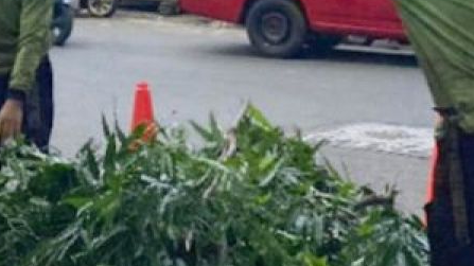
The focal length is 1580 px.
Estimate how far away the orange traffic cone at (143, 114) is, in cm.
825.0
